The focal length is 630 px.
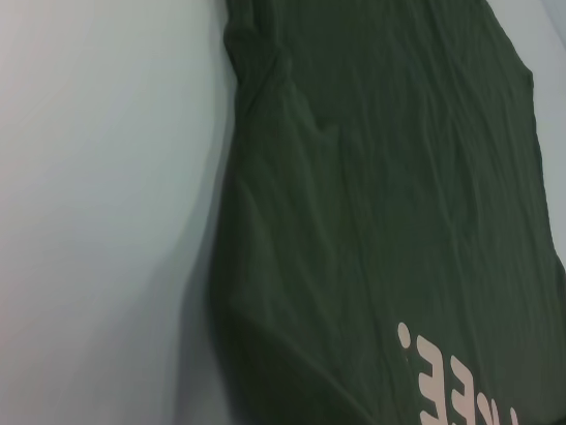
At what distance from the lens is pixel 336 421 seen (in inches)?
9.11

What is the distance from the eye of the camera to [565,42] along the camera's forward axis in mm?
1115

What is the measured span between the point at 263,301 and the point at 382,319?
103mm

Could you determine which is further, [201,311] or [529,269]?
[529,269]

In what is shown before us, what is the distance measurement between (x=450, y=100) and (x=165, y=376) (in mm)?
382

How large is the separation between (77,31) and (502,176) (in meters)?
0.452

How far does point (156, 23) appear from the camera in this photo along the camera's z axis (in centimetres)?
23.6

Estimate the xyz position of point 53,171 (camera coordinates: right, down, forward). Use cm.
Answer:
(-6.6, -1.2, 18.1)

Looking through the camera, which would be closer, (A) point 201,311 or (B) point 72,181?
(B) point 72,181

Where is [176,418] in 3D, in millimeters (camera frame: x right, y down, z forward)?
(-33, 63, 194)

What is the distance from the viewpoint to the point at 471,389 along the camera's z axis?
1.262 feet

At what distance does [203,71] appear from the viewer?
0.252m

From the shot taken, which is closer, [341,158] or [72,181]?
[72,181]

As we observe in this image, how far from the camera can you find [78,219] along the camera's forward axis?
183 millimetres

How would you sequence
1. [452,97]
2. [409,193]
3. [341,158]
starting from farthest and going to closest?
[452,97], [409,193], [341,158]

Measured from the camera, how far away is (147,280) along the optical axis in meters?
0.198

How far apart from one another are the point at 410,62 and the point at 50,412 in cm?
36.6

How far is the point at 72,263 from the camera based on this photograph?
0.178 metres

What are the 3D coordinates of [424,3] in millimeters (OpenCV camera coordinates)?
(115, -171, 518)

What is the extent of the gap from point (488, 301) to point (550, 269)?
197 millimetres

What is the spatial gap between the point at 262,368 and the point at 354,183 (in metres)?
0.133

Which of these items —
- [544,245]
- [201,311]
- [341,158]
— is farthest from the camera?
[544,245]

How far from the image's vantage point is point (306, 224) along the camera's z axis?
0.892 feet
